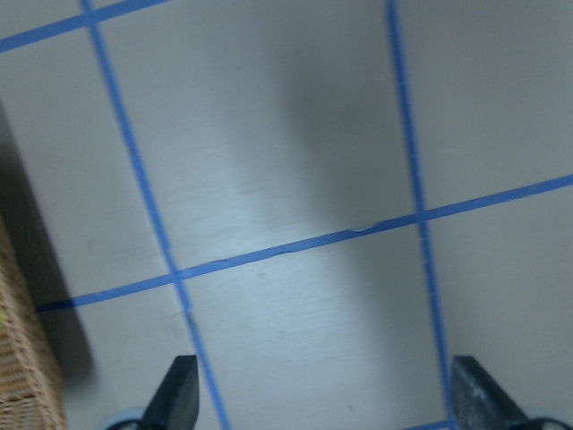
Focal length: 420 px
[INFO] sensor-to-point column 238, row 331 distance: 446 mm.
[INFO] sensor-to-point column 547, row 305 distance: 431 mm.
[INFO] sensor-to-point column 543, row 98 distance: 377 mm.
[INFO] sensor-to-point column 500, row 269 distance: 422 mm.
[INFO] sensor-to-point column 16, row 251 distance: 428 mm.
